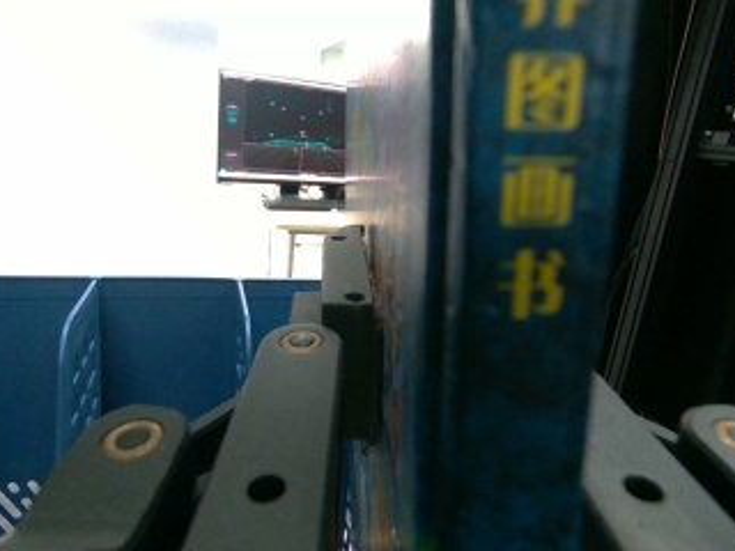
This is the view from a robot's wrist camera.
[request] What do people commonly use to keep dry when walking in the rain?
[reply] An umbrella
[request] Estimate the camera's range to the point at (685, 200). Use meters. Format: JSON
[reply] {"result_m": 1.37}
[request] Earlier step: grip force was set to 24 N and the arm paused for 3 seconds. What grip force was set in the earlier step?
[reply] 24 N
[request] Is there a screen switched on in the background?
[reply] Yes, a screen in the background is switched on.
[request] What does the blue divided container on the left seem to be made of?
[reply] It seems to be made of plastic.
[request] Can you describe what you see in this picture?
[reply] Your dark gripper is around an upright blue book with yellow Chinese characters on its spine, with a blue divided container to the left and a lit screen in the bright background.
